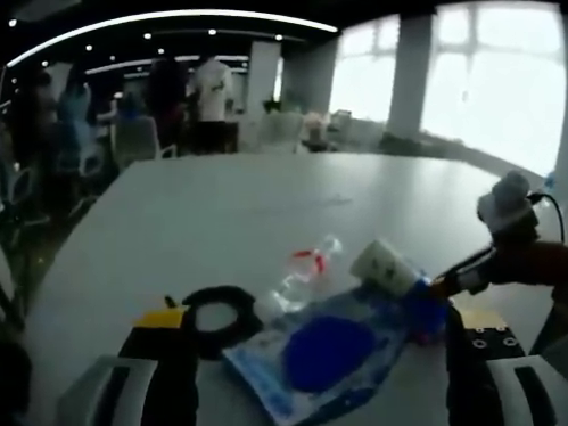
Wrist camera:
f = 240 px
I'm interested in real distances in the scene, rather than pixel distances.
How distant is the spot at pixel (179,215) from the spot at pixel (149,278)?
0.211 meters
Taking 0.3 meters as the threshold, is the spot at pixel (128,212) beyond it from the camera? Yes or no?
yes
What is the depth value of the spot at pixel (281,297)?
0.283 meters
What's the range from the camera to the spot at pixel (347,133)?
2.745 meters
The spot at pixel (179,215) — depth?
0.512 meters
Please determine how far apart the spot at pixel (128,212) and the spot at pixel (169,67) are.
2.430 meters
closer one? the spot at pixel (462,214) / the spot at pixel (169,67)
the spot at pixel (462,214)
